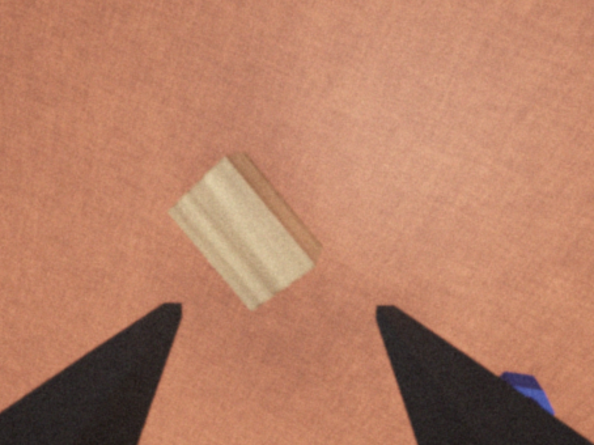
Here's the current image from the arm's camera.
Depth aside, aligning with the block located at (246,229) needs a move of 1.3 centimetres left and 2.9 centimetres up.
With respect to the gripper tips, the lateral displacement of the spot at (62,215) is 11.6 centimetres left.
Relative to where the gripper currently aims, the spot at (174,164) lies 4.9 centimetres left and 4.9 centimetres up.
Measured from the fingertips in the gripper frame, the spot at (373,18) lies 3.5 centimetres right, 10.6 centimetres up and 3.1 centimetres forward.
